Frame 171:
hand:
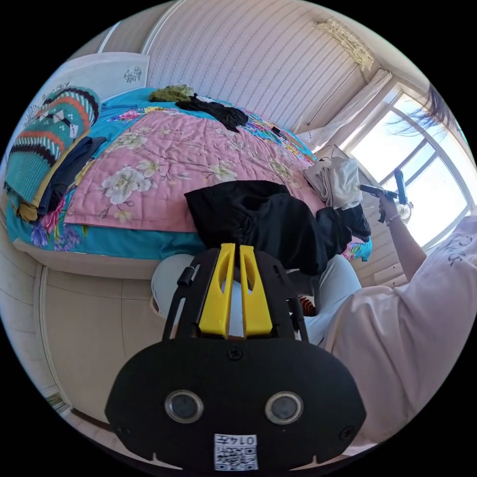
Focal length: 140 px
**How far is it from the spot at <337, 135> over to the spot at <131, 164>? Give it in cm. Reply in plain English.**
~294.7 centimeters

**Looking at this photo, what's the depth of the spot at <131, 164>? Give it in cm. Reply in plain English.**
Its depth is about 33.7 centimeters.

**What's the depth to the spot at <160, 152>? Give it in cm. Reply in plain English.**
41.9 centimeters from the camera.

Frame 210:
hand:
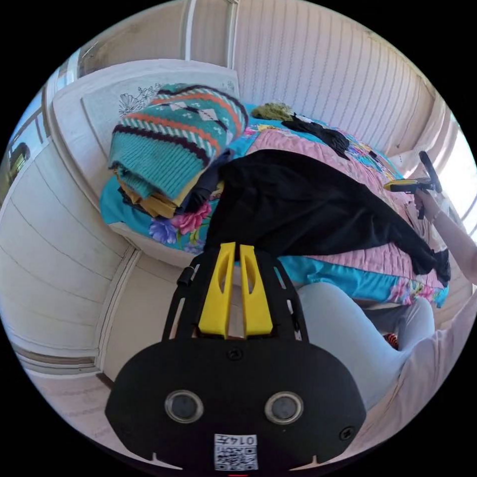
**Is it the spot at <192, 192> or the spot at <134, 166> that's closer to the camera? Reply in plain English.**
The spot at <134, 166> sits closer.

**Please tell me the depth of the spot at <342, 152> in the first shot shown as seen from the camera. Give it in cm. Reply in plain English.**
Around 176.6 centimeters.

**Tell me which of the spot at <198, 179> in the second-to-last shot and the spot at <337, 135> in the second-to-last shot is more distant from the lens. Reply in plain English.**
I think the spot at <337, 135> in the second-to-last shot.

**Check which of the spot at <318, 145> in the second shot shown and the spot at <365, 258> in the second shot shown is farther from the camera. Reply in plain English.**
I'd go with the spot at <318, 145> in the second shot shown.

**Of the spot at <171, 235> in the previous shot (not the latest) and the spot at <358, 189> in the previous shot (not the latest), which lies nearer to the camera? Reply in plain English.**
The spot at <171, 235> in the previous shot (not the latest) is closest.

